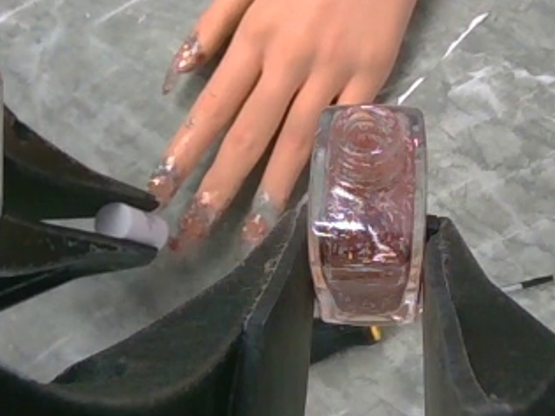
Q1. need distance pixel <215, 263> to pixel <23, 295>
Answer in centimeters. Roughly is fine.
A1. 8 centimeters

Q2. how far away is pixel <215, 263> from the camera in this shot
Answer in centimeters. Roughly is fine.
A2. 36 centimeters

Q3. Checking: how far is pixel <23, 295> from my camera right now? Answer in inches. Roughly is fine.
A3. 12 inches

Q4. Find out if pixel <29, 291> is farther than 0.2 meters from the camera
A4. yes

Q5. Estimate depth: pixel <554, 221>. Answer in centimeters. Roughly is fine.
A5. 31 centimeters

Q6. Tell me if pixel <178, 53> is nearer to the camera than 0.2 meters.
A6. no

